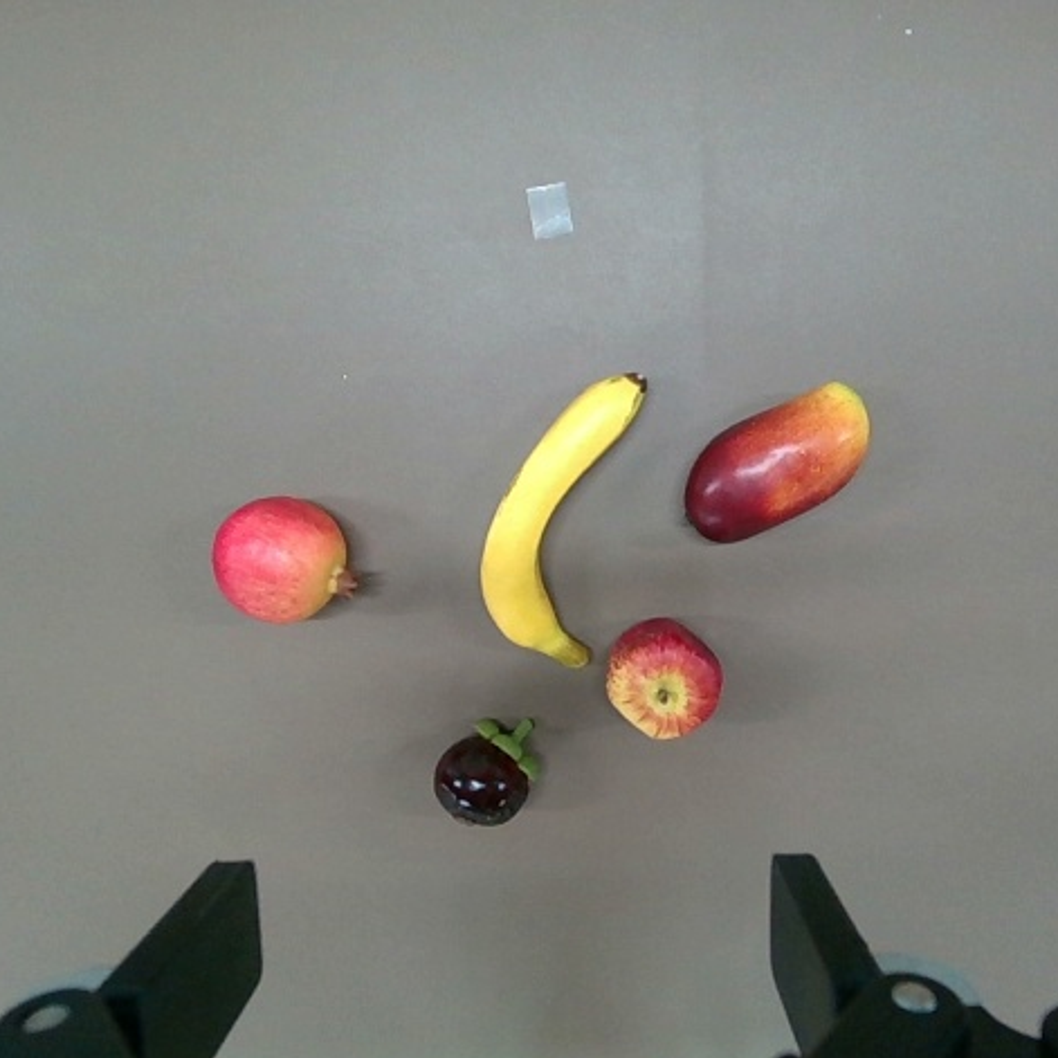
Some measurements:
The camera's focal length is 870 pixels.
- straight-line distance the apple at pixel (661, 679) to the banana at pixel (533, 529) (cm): 11.8
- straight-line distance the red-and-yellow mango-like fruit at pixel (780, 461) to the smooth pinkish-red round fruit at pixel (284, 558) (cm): 29.0
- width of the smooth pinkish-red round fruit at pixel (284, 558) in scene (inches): 3.0
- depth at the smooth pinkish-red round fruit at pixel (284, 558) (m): 0.505
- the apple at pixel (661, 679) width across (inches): 2.8
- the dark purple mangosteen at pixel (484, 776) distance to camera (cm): 54.8
